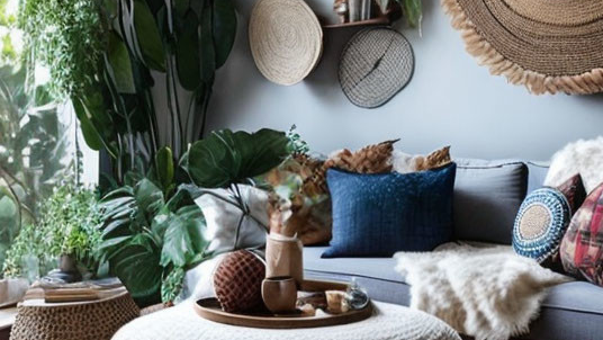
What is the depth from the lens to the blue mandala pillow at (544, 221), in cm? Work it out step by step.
Edges: (578, 173), (542, 266)
Real span parallel to the image plane ≈ 32.6 cm
Apparent span = √((578 − 542)² + (266 − 173)²) = 100 px
Focal length ≈ 900 px
Depth = focal length × real span / apparent span = 900 × 32.6 / 100 = 293.4 cm
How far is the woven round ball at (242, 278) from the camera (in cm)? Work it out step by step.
Edges: (240, 249), (240, 314)
Real span parallel to the image plane ≈ 15.5 cm
Apparent span = 314 − 249 = 65 px
Depth = focal length × real span / apparent span = 900 × 15.5 / 65 = 214.6 cm
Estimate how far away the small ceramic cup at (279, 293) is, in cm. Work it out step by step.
Edges: (279, 277), (279, 315)
Real span parallel to the image plane ≈ 8.9 cm
Apparent span = 315 − 277 = 38 px
Depth = focal length × real span / apparent span = 900 × 8.9 / 38 = 210.8 cm
